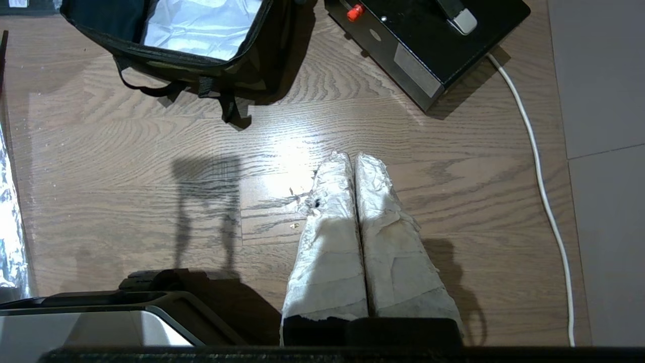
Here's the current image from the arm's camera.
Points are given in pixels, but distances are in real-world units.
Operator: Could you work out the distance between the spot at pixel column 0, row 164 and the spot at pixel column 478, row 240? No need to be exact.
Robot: 93 centimeters.
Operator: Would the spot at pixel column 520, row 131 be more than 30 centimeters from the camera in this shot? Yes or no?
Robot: Yes.
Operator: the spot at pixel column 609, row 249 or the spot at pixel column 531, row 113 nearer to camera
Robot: The spot at pixel column 609, row 249.
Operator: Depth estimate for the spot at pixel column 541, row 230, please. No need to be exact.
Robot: 57 centimeters.
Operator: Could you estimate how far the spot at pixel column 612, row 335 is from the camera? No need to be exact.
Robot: 52 centimeters.
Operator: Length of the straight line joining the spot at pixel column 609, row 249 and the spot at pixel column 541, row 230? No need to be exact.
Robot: 9 centimeters.
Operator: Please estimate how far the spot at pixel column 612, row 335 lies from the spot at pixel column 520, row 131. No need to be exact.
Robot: 37 centimeters.
